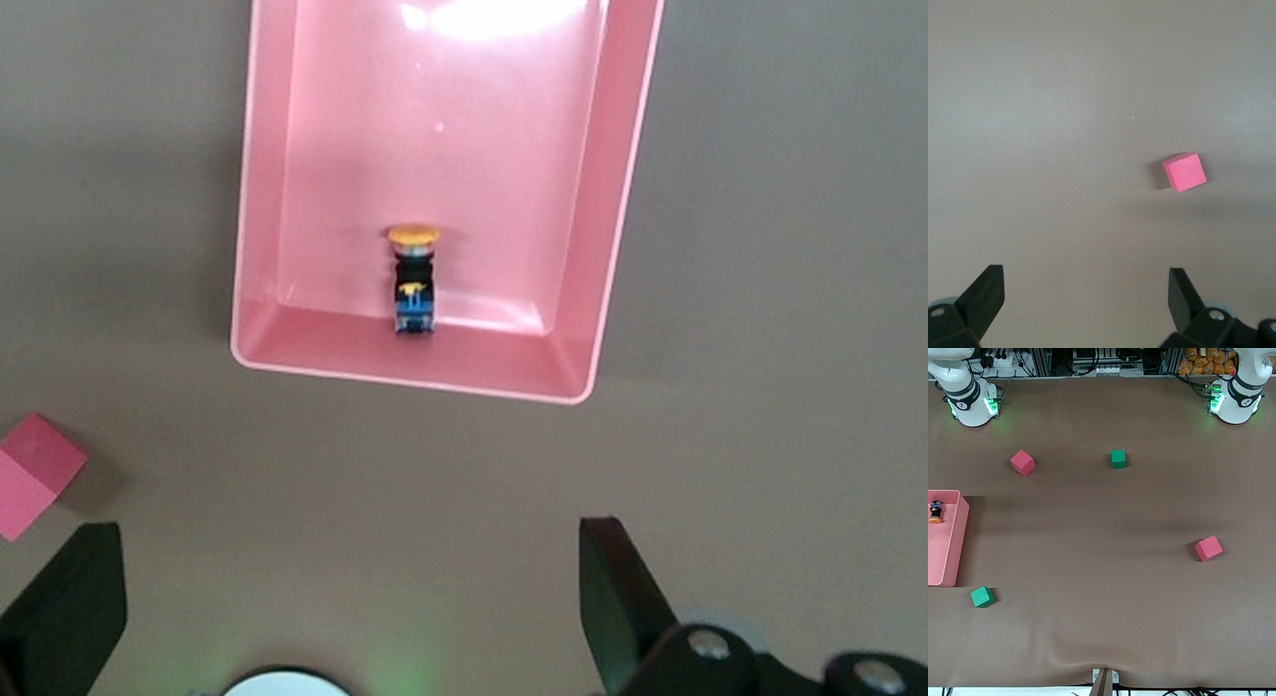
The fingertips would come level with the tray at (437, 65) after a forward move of 41 centimetres.
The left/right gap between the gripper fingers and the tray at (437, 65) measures 4 centimetres to the right.
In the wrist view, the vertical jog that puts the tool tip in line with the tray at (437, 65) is 14 centimetres up.
